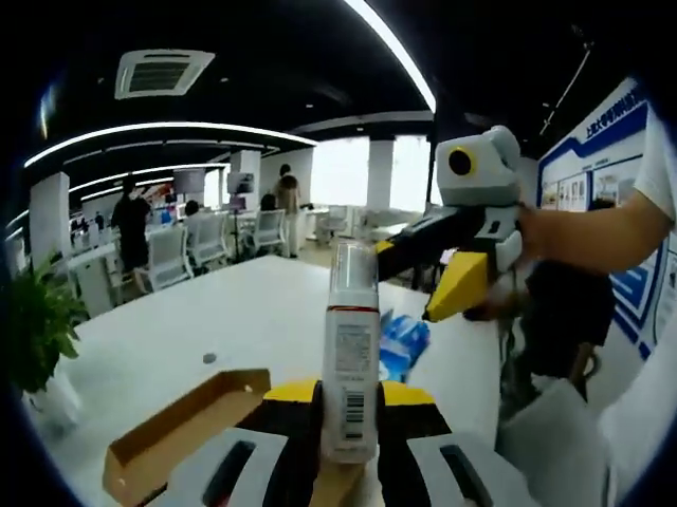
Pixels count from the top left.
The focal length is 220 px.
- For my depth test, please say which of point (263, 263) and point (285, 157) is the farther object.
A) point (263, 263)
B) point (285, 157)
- B)
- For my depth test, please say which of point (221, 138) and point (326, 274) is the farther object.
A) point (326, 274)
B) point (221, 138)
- B)
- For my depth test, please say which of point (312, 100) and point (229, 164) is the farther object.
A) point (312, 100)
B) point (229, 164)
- B)
